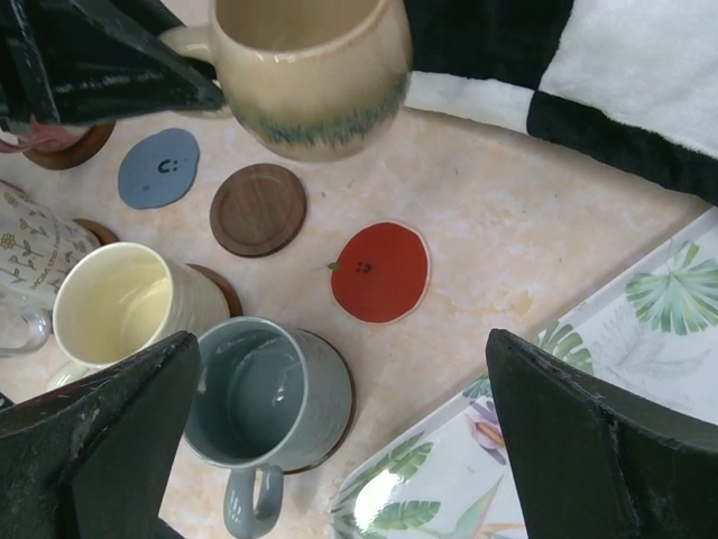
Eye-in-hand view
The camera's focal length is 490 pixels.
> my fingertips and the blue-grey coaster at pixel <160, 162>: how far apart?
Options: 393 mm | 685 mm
393 mm
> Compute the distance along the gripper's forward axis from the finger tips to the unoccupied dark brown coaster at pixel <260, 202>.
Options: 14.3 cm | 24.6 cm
24.6 cm
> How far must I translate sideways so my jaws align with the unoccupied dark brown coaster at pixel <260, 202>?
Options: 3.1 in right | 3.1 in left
3.1 in left
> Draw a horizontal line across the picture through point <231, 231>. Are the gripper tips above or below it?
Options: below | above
below
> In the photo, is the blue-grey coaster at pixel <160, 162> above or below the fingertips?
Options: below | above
above
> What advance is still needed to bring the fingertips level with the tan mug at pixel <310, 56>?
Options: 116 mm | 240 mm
116 mm
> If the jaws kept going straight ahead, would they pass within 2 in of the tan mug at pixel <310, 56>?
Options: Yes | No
Yes
